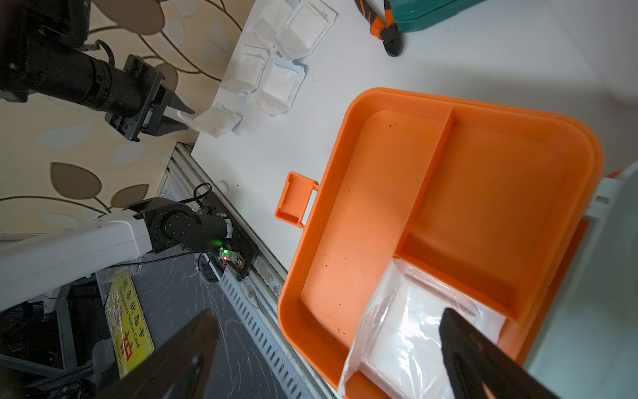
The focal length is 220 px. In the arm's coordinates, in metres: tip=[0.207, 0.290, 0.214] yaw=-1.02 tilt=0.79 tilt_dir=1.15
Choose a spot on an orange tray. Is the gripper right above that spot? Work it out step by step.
Orange tray: pixel (483, 193)
Going straight down, the gripper lands at: (378, 288)
Gap right in the image ≈ 0.070 m
Gap up in the image ≈ 0.062 m
Image right, in the arm's axes = (cos(yaw), sin(yaw)) = (cos(-1.02), sin(-1.02)) = (0.523, -0.852)
Image up, in the arm's axes = (-sin(yaw), cos(yaw)) = (0.852, 0.523)
Move = gap right × image right + gap up × image up = 0.070 × (0.523, -0.852) + 0.062 × (0.852, 0.523) = (0.089, -0.027) m
Goal = tip + move = (0.207, 0.290) + (0.089, -0.027) = (0.296, 0.263) m
Distance to move = √(0.089² + (-0.027)²) = 0.093 m
Lined up (within 0.02 m)? 0.093 ≥ 0.02, so no
